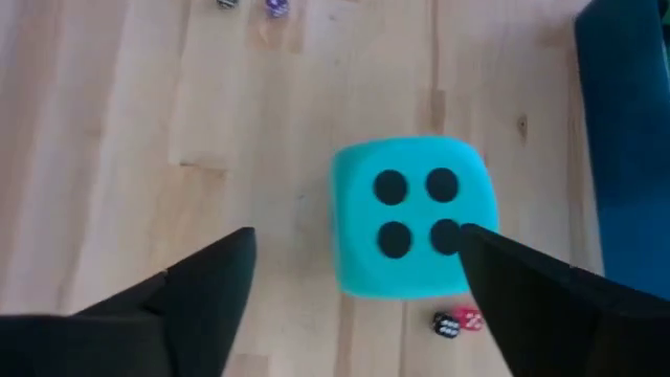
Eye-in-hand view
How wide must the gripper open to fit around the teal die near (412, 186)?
3.2 inches.
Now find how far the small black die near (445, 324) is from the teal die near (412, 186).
4.5 inches.
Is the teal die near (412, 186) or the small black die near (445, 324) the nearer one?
The teal die.
